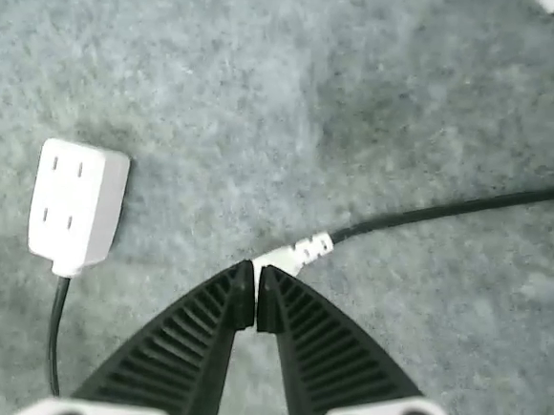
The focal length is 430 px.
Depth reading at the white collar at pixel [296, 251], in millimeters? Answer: It's about 177 millimeters away.
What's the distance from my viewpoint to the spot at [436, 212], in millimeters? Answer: 163 millimeters or so.
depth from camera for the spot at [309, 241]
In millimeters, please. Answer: Close to 176 millimeters.
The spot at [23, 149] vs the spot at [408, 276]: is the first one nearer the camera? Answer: no
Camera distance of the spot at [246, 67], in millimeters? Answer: Looks like 171 millimeters.
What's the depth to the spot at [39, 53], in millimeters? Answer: The spot at [39, 53] sits about 194 millimeters away.
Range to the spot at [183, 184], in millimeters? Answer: That's 185 millimeters.
